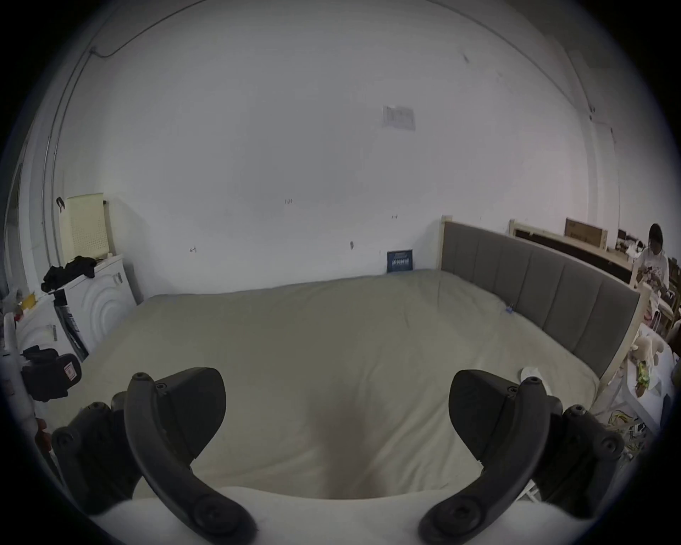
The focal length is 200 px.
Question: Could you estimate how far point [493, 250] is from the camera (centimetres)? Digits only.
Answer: 74.1

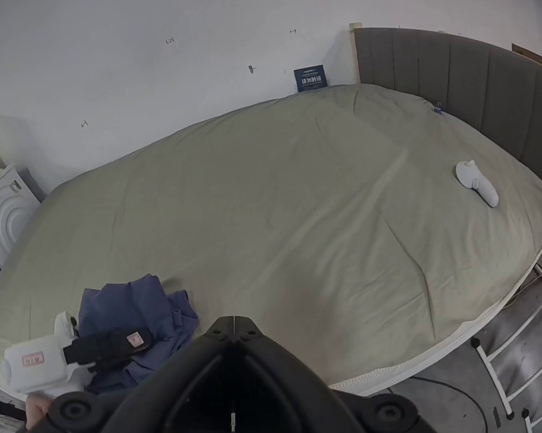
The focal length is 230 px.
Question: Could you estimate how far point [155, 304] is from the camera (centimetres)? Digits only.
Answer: 27.8

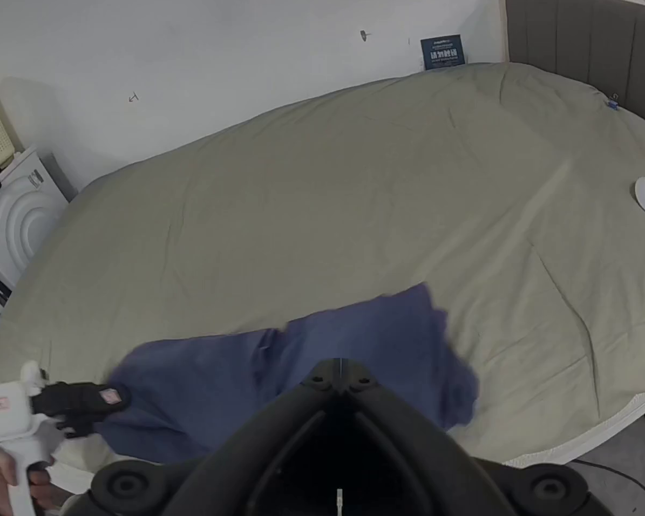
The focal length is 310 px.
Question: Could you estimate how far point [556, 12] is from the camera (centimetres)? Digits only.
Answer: 51.6

